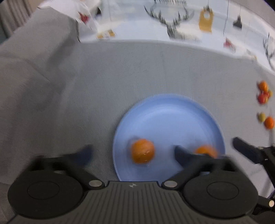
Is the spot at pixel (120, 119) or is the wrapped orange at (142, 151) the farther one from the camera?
The spot at pixel (120, 119).
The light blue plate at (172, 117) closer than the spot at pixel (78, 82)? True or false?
True.
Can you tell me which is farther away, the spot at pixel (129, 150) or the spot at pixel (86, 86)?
The spot at pixel (86, 86).
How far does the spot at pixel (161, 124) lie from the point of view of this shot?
21.8 cm.
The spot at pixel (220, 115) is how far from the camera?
23.1 cm.
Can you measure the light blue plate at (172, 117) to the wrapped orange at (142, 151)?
8.6 cm.
